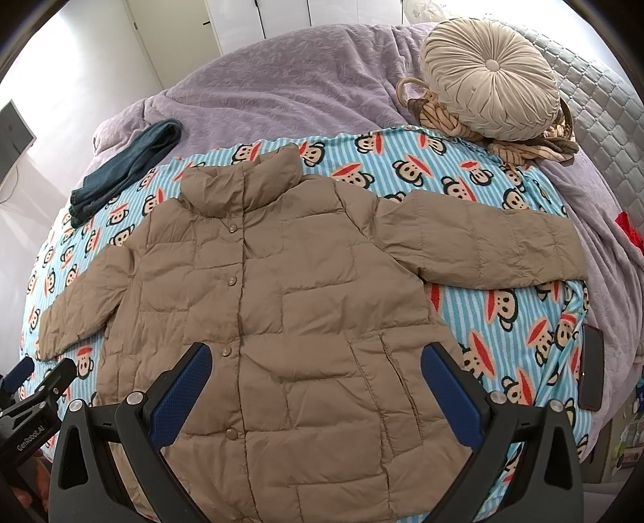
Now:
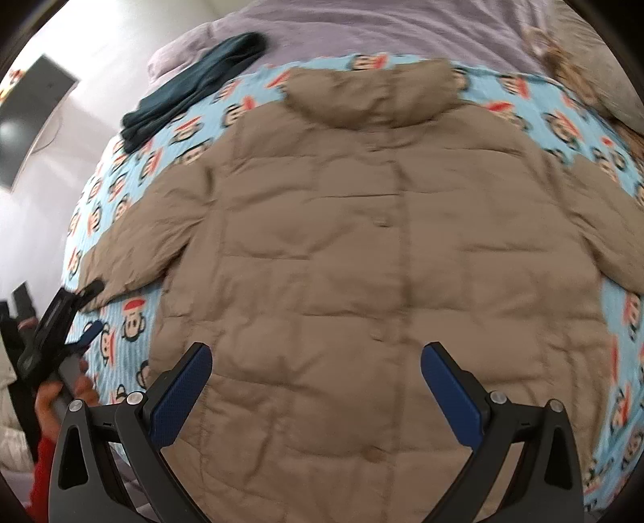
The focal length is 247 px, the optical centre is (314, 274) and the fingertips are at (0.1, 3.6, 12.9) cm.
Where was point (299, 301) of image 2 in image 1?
[181, 336]
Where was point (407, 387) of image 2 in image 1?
[240, 383]
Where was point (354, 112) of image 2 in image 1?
[219, 205]
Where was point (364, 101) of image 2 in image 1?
[226, 195]
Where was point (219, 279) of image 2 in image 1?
[138, 327]
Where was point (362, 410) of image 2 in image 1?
[218, 401]
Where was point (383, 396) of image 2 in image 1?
[228, 390]
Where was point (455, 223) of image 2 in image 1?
[277, 275]
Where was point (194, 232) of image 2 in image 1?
[123, 296]
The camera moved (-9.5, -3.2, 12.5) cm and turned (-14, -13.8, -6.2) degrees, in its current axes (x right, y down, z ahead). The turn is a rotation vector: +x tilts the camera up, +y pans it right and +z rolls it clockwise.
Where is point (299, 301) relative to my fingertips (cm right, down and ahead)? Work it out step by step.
In image 1: (181, 336)
Lens distortion: too large to triangulate
Estimated depth ~ 20.6 cm
Right of the camera = (x - centre x) * depth / focal length = (299 - 314) * 20.6 / 247 = -1.3 cm
Down from the camera = (y - centre y) * depth / focal length = (301 - 274) * 20.6 / 247 = 2.3 cm
Offset = (right, down, depth) - fingertips = (-1.3, 2.3, 20.6) - (0.1, 3.6, 12.9) = (-1.4, -1.3, 7.7) cm
Between the fingers? no
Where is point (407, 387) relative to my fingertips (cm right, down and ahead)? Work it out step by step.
In image 1: (240, 383)
Lens distortion: too large to triangulate
Estimated depth ~ 15.9 cm
Right of the camera ~ 6.8 cm
Down from the camera ~ 8.3 cm
Offset = (right, down, depth) - fingertips = (6.8, 8.3, 15.9) - (0.1, 3.6, 12.9) = (6.7, 4.7, 3.0) cm
Between the fingers? no
